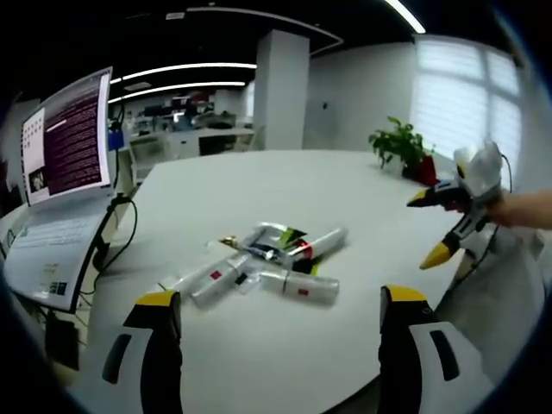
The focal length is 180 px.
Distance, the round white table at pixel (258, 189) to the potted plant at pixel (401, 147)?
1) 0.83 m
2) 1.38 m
1
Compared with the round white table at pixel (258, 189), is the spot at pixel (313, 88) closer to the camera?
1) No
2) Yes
1
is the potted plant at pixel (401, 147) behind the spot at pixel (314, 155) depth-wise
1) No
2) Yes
1
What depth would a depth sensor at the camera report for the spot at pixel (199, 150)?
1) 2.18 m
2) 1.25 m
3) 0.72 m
1
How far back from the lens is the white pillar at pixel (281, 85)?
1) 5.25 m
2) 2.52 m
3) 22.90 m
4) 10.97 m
2
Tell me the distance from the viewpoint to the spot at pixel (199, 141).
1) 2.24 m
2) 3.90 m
1
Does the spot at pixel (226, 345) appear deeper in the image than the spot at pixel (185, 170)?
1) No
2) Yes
1
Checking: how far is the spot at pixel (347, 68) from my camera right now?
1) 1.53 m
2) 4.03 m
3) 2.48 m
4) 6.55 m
3
